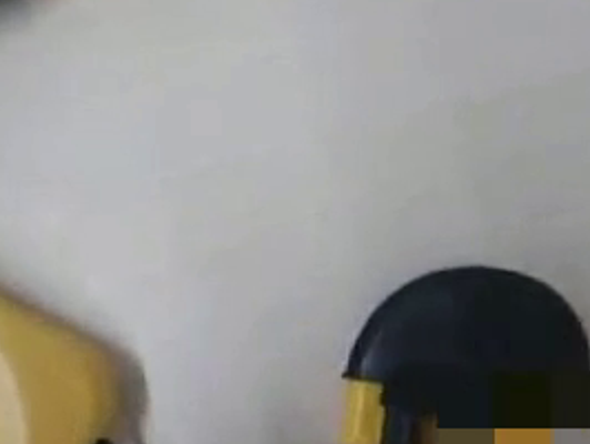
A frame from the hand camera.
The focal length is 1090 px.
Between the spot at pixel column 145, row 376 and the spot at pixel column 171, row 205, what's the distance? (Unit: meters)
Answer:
Estimated: 0.028 m.
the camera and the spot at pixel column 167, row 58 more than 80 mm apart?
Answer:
Yes
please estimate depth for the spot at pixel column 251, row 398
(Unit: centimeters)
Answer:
Estimated at 17.4 cm.
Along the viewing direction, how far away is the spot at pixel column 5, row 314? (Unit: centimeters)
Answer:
Around 16.2 cm.
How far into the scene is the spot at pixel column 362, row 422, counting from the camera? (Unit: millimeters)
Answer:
Somewhere near 163 mm.
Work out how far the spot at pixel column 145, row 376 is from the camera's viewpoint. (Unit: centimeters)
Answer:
It's about 17.6 cm away.
